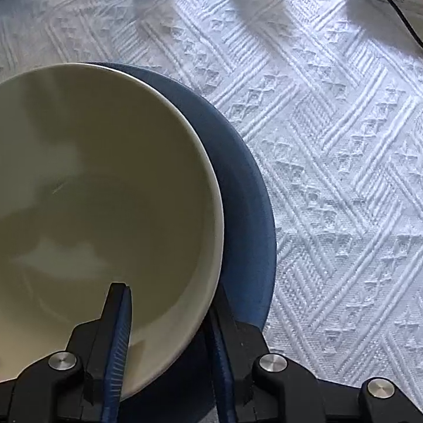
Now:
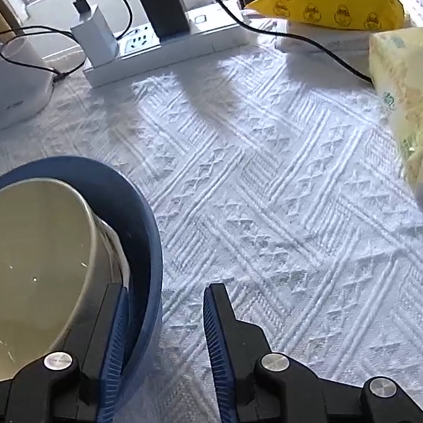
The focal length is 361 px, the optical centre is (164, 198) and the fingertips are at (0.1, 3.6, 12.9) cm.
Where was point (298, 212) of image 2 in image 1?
[349, 170]
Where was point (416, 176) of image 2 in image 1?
out of view
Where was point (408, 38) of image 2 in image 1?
out of view
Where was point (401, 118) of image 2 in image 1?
out of view
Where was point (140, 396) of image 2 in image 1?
[172, 338]
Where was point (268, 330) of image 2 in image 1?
[310, 291]
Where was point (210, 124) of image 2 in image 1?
[261, 44]
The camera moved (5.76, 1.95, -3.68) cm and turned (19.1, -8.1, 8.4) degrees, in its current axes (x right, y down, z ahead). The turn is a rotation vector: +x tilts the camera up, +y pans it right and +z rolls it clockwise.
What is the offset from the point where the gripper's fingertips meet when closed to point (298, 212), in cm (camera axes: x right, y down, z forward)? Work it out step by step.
In image 1: (349, 170)
Lens distortion: too large to triangulate
Estimated depth ≈ 21.9 cm
Right of the camera ≈ 8.5 cm
Down from the camera ≈ 0.9 cm
Offset = (right, down, depth) - fingertips = (8.5, 0.9, 21.9) - (0.1, 3.6, 12.9) = (8.4, -2.7, 9.0) cm
Between the fingers? no
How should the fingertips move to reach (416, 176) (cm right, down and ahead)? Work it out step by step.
In image 1: out of view, so can't triangulate
Estimated depth ≈ 17.6 cm
Right of the camera ≈ 15.0 cm
Down from the camera ≈ -1.3 cm
Offset = (right, down, depth) - fingertips = (15.0, -1.3, 17.6) - (0.1, 3.6, 12.9) = (14.9, -4.9, 4.7) cm
Between the fingers? no
